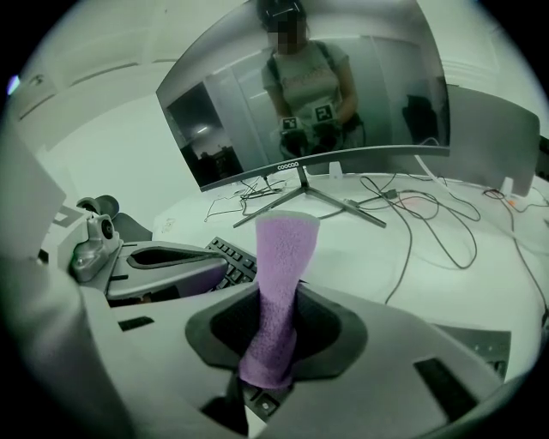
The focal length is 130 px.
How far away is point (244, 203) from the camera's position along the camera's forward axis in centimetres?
46.7

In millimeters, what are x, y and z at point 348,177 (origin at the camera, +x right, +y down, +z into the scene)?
(225, -132, 370)

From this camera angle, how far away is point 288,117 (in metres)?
0.190

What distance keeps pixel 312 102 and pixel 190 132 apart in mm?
303

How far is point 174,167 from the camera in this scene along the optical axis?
130.4 centimetres

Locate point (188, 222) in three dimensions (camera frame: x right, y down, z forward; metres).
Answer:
(-0.402, 0.014, 0.517)

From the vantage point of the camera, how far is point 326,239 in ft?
0.667

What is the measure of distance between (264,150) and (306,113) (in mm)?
106

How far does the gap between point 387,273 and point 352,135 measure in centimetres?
20.9

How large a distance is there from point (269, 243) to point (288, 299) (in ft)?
0.147

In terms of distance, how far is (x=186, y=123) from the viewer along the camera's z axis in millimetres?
248

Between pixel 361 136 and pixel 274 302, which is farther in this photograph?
pixel 361 136

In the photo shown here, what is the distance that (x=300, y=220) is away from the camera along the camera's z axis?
0.107m

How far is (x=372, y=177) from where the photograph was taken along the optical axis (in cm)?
32.3

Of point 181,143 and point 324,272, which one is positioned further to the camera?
point 181,143

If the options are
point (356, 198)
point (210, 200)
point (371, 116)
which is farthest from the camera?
point (210, 200)

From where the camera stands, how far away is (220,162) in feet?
0.972

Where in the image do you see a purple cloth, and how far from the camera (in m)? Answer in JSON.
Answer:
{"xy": [284, 283], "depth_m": 0.089}
